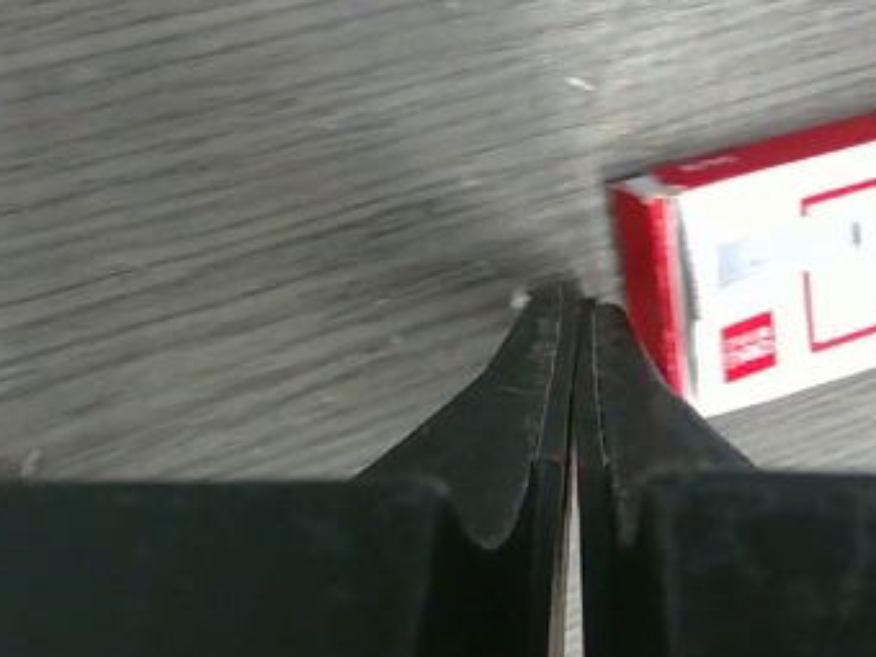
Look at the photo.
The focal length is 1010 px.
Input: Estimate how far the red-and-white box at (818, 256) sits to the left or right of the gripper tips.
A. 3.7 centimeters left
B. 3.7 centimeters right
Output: B.
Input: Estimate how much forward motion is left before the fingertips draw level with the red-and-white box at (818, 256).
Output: 0.9 centimeters.
